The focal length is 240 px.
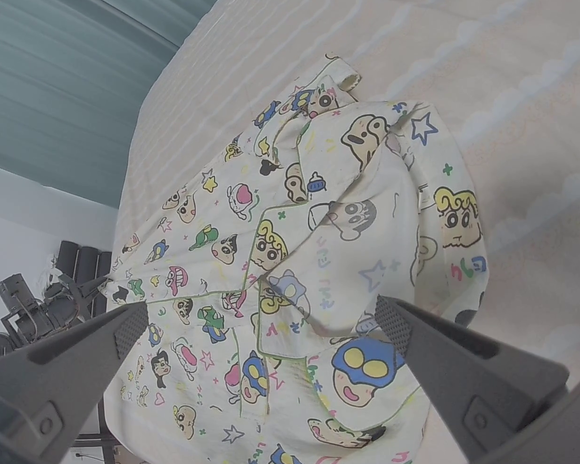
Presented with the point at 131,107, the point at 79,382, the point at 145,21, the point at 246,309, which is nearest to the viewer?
the point at 79,382

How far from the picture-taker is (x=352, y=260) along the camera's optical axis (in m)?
0.194

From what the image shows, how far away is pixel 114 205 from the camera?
2.032 metres

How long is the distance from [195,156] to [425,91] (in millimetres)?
389

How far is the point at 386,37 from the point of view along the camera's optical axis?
204 mm

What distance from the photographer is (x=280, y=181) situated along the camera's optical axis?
0.250 metres

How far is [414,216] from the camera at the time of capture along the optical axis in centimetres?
15.9

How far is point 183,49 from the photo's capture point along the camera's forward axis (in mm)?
815

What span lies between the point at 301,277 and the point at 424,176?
129 millimetres

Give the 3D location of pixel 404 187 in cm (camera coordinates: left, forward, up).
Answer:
(-8.3, 16.9, 2.9)

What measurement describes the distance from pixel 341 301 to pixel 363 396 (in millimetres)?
73

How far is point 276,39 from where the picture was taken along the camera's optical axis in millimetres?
341

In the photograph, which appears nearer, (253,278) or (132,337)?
(132,337)

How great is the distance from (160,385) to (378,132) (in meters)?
0.423

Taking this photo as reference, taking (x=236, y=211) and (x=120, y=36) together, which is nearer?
(x=236, y=211)

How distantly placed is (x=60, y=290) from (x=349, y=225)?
53.2 cm

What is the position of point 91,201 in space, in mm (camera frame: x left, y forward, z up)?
(1847, 1833, 212)

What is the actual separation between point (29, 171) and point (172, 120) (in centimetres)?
192.9

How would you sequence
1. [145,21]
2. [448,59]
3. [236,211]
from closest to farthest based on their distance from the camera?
[448,59]
[236,211]
[145,21]

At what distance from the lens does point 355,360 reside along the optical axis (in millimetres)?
146

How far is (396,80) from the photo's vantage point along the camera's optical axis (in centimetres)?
19.4

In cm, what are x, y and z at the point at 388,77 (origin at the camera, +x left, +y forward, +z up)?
(-10.0, 19.9, 14.2)

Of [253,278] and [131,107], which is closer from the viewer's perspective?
[253,278]
